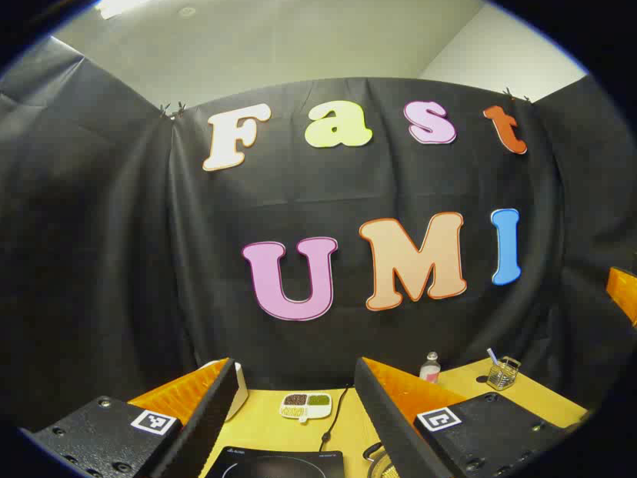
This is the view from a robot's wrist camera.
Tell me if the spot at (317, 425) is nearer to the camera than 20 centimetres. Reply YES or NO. NO
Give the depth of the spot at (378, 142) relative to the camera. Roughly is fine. The camera is 76 centimetres from the spot at (378, 142).
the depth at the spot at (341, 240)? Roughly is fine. It's about 75 centimetres away.
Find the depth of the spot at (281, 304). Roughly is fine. 76 centimetres, roughly.
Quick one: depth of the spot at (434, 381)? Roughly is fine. 55 centimetres or so.
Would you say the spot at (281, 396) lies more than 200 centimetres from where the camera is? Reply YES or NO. NO
